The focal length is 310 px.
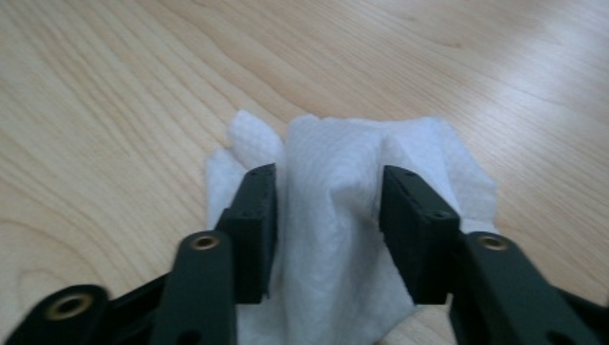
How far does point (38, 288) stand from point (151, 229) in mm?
34

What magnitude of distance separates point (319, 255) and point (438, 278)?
0.096 feet

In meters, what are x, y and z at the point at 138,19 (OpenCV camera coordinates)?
(-0.087, -0.081, 0.164)

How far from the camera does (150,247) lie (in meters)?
0.10

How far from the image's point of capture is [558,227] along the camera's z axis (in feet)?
0.41

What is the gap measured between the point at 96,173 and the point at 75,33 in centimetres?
8.6

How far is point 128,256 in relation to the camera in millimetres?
99

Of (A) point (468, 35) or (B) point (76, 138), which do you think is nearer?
(B) point (76, 138)

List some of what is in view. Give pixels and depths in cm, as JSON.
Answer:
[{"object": "crumpled white paper towel", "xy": [336, 158], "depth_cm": 9.4}]

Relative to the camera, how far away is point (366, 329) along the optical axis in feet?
0.27

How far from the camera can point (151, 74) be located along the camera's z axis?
0.471ft

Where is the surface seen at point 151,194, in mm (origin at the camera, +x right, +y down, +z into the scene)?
(-55, 8, 112)

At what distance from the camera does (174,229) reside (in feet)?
0.35

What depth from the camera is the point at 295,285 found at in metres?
0.08

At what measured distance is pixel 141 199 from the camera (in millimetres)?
110

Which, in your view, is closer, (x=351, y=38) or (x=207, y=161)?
(x=207, y=161)

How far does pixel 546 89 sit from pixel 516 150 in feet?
0.20

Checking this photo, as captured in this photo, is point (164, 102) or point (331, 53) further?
point (331, 53)
